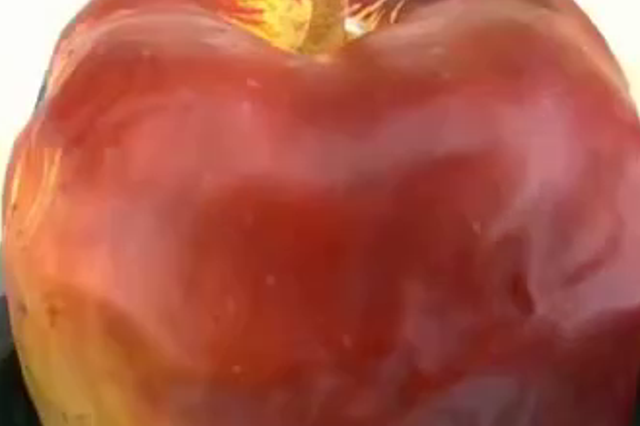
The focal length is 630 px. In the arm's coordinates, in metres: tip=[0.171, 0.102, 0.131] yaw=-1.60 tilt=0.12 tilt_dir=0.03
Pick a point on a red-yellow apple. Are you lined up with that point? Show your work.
Red-yellow apple: at (333, 234)
Where the gripper would land: (318, 267)
Offset right in the picture ~ -0.003 m
Offset up in the picture ~ 0.022 m
Picture right, in the arm's axes = (cos(yaw), sin(yaw)) = (cos(-1.60), sin(-1.60)) = (-0.029, -1.000)
Picture up, in the arm's axes = (-sin(yaw), cos(yaw)) = (1.000, -0.029)
Move = offset right * picture right + offset up * picture up = -0.003 * (-0.029, -1.000) + 0.022 * (1.000, -0.029) = (0.022, 0.002) m
Goal = tip + move = (0.171, 0.102) + (0.022, 0.002) = (0.193, 0.104) m
Distance to move = sqrt(0.022**2 + 0.002**2) = 0.022 m
Lined up (within 0.02 m)? 0.022 >= 0.02, so no
